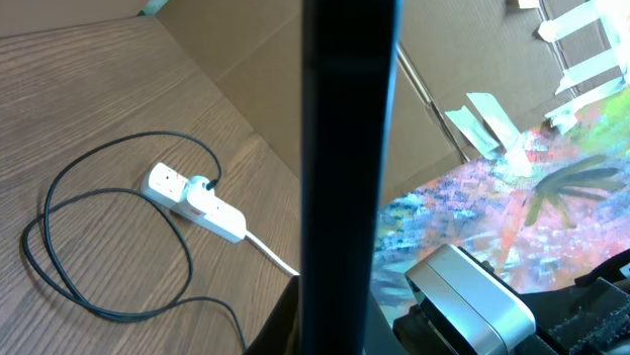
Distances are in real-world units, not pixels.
A straight line from the point at (580,124) to the point at (173,93) would be 105.3 cm long.
Out of the point at (580,124) and the point at (161,263), closest to the camera is the point at (161,263).
The distance between the camera and the point at (567,200) comes out to 101.9 cm.
